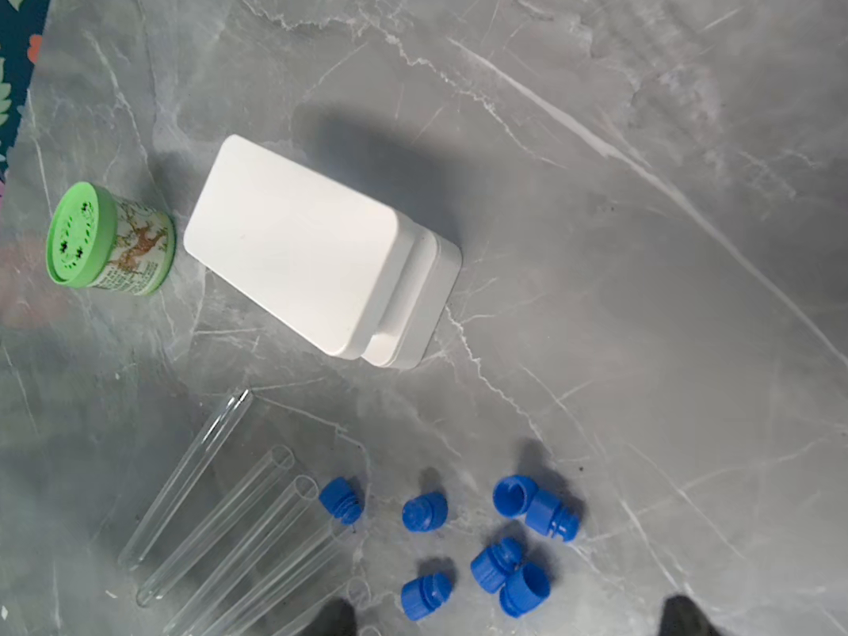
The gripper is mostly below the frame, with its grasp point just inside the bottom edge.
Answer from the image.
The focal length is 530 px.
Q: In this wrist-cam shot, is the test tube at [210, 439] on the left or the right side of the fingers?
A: For the test tube at [210, 439], it's left.
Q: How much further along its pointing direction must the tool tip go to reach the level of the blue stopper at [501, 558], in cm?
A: 9.7 cm more.
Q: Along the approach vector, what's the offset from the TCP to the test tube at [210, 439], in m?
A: 0.211 m ahead.
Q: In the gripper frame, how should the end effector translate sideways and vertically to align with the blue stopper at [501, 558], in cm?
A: Move the gripper 0.3 cm right and 9.4 cm down.
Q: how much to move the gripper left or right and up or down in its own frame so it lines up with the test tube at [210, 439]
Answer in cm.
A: The in-plane displacement from the gripper axis to the test tube at [210, 439] amounts to 18.3 cm left and 12.7 cm down.
